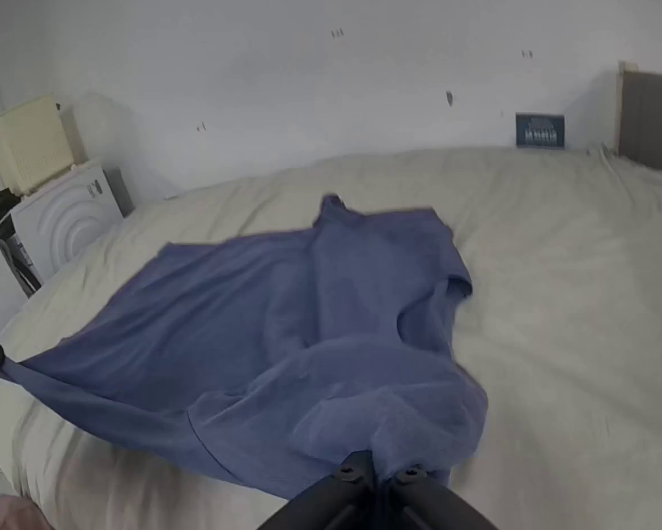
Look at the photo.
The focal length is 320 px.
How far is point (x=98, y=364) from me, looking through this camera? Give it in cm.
approx. 37.8 centimetres
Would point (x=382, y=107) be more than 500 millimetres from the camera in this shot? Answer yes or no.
yes
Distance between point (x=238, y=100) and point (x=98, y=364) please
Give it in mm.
approx. 1107 millimetres
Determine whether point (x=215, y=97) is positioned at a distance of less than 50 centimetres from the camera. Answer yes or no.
no
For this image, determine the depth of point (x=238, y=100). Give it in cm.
approx. 116.2 centimetres
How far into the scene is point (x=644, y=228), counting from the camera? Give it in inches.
approx. 13.3 inches
